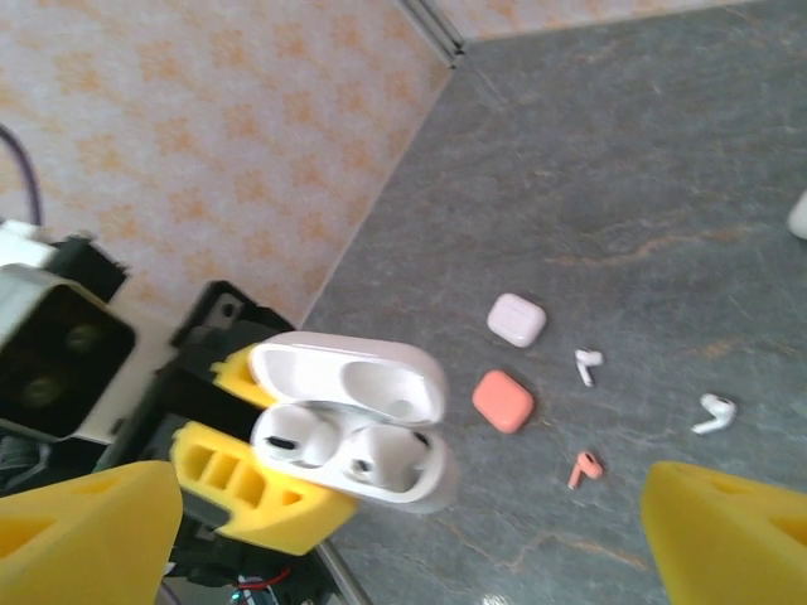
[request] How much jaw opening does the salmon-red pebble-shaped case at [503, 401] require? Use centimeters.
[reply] ~6 cm
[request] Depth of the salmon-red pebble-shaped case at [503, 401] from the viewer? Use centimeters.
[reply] ~46 cm
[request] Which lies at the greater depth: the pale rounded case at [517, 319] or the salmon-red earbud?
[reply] the pale rounded case
